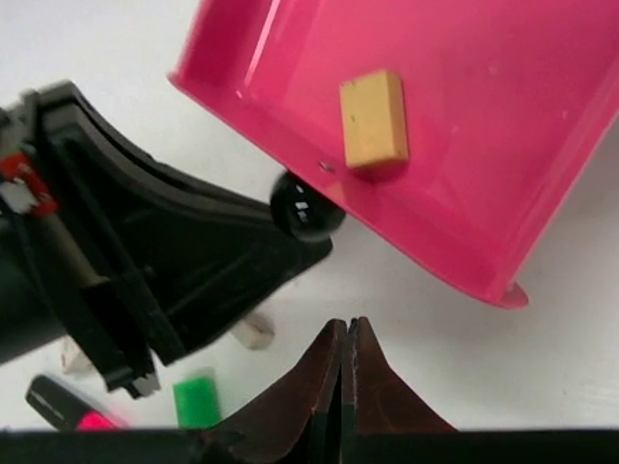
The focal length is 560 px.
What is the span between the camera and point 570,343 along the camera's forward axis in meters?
0.256

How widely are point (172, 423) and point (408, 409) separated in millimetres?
325

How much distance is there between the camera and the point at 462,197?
0.194m

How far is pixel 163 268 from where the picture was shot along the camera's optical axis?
0.684 ft

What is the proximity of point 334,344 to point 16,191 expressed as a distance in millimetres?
108

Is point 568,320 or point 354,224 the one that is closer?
point 568,320

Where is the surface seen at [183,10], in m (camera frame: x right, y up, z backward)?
(-0.099, 0.176, -0.466)

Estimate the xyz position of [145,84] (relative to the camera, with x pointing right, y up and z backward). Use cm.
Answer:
(-13.0, 11.8, -47.0)

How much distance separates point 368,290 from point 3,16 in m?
0.522

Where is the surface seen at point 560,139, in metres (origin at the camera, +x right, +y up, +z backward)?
(0.080, 0.030, -0.172)

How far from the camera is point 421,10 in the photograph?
206 millimetres

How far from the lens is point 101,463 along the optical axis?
1.29 inches

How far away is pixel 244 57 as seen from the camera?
257 millimetres

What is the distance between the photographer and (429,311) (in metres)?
0.297

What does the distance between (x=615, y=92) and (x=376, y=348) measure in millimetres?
93

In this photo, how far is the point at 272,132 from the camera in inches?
9.08

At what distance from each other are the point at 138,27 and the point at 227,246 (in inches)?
13.54

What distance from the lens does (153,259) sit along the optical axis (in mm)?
205

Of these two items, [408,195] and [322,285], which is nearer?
[408,195]

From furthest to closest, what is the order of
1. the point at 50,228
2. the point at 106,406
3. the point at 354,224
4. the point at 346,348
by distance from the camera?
the point at 106,406, the point at 354,224, the point at 50,228, the point at 346,348

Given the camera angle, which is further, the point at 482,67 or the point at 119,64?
the point at 119,64

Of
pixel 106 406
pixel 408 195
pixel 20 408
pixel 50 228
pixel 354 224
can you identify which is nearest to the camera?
pixel 50 228

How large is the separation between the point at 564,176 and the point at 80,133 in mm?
140
